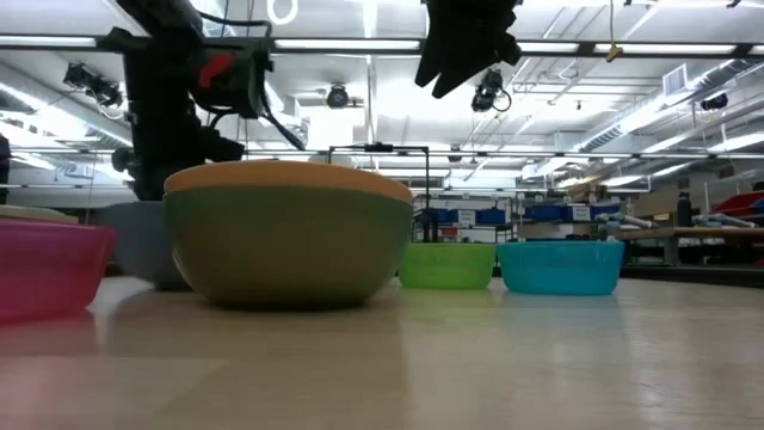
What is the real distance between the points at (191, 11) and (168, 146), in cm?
14.2
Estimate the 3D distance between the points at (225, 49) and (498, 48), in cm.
30.1
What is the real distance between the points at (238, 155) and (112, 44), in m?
0.154
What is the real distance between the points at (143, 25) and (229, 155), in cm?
14.8
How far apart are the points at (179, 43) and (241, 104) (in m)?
0.106
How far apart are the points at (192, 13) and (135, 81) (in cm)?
9.6
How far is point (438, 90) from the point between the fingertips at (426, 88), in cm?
1.8
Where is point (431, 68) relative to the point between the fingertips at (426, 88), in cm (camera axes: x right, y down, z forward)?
0.1, -1.0, -3.1
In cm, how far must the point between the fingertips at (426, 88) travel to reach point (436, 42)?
5.0
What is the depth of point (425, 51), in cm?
38.5
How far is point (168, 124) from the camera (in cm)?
39.1
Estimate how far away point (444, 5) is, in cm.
35.0
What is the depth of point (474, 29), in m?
0.353
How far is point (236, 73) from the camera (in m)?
0.374
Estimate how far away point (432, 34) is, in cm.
37.7
